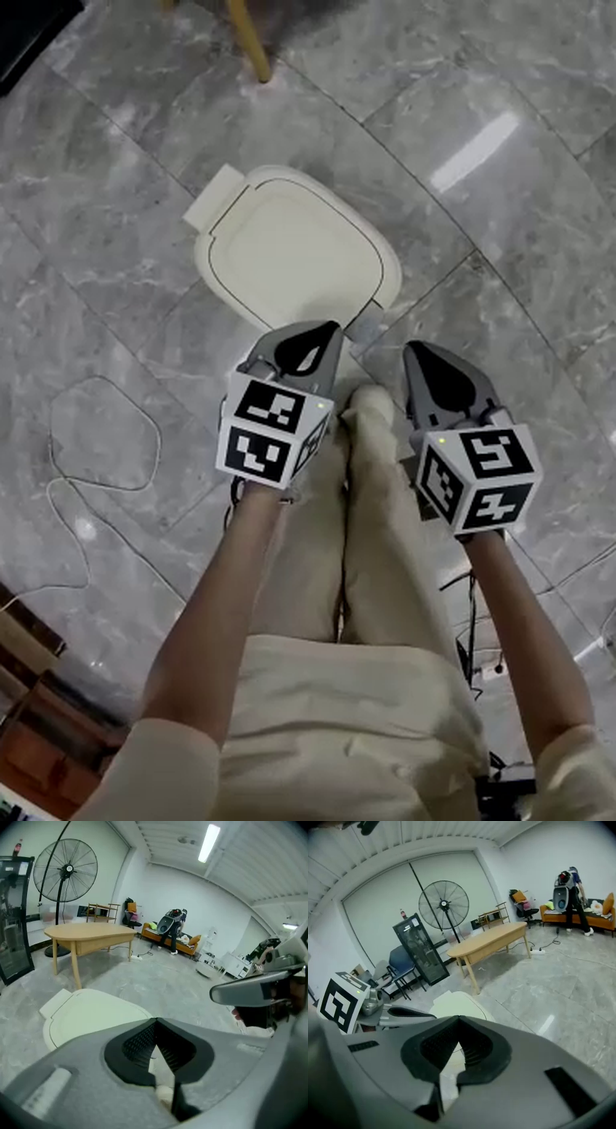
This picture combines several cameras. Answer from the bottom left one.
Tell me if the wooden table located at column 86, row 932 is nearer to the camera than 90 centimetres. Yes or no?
yes

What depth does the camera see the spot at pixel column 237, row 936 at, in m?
Approximately 2.511 metres.

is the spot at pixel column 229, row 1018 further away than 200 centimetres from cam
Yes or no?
no

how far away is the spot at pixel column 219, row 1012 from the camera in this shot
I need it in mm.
Somewhere near 1003 millimetres.

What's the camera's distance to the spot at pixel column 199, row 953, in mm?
The depth is 2965 millimetres.

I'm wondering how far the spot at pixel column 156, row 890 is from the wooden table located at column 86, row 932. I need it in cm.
Roughly 313.5 centimetres.

